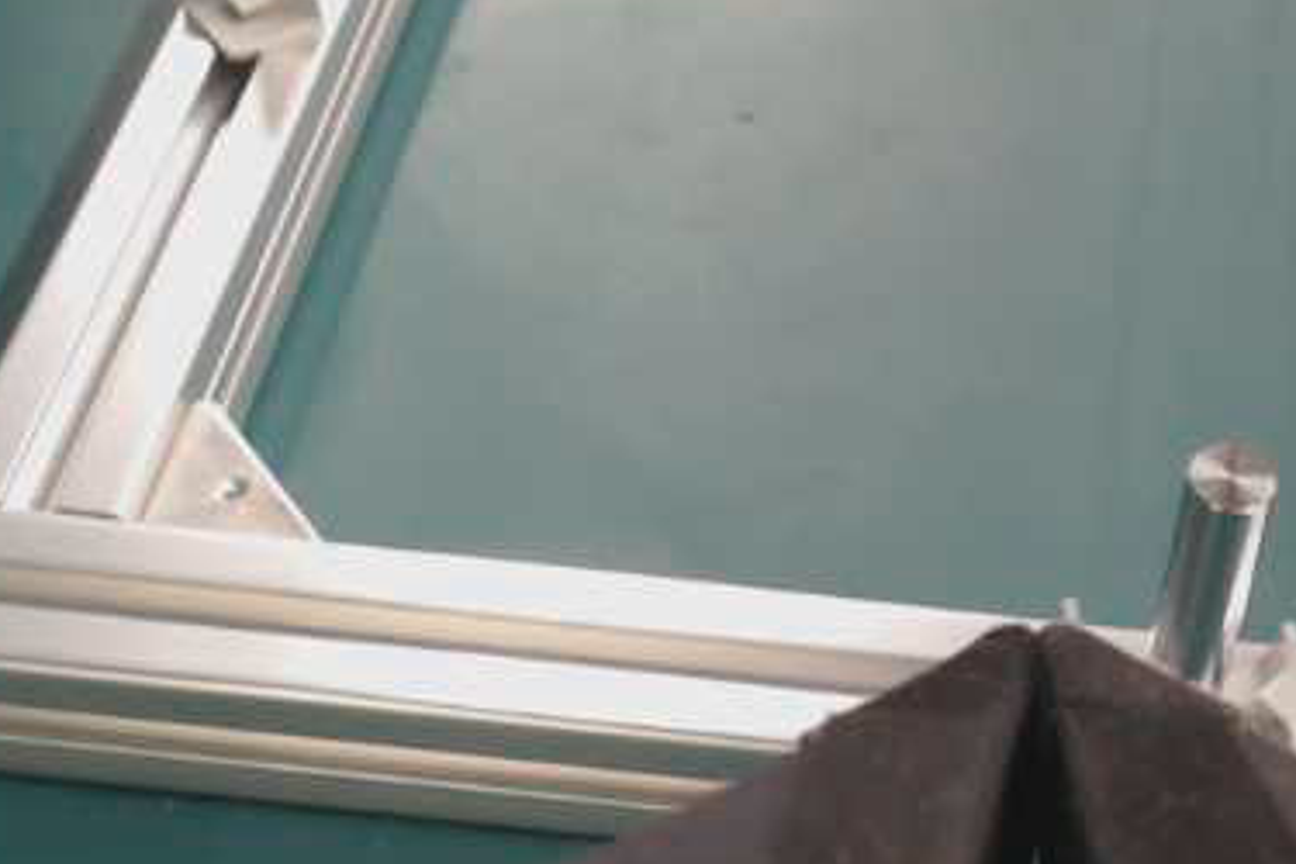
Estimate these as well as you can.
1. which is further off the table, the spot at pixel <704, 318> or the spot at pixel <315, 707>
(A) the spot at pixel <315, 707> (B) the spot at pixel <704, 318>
(A) the spot at pixel <315, 707>
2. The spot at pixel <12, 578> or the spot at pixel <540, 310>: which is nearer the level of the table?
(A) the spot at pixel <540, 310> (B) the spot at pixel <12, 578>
(A) the spot at pixel <540, 310>
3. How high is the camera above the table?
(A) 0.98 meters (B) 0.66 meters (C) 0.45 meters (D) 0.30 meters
(D) 0.30 meters
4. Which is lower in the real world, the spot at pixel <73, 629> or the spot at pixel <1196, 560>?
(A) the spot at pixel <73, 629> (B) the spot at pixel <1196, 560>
(A) the spot at pixel <73, 629>
